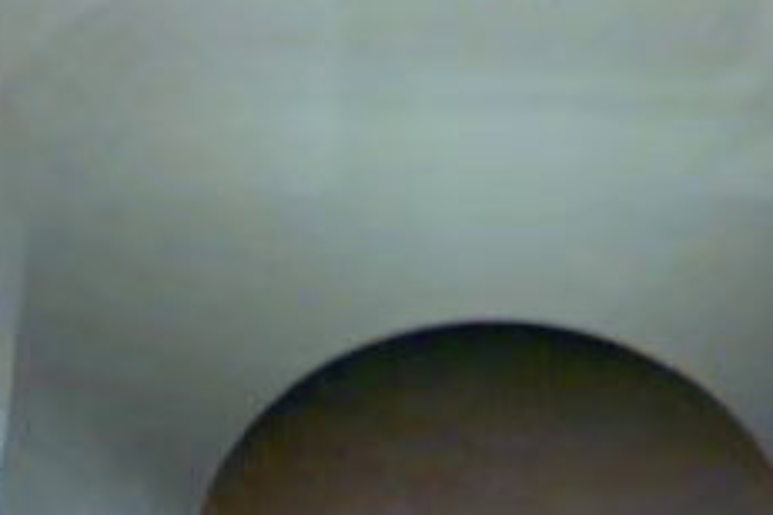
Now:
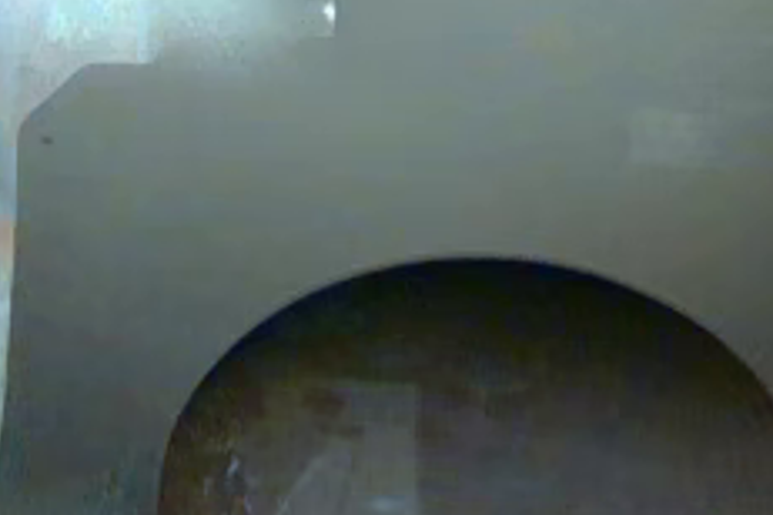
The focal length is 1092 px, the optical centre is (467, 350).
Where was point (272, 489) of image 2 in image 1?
moved
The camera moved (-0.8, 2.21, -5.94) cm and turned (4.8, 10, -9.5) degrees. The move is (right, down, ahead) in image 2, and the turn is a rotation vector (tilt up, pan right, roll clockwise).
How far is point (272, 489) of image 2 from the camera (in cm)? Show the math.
Same point in image 1: it moved, so can't triangulate
Depth: about 8.7 cm
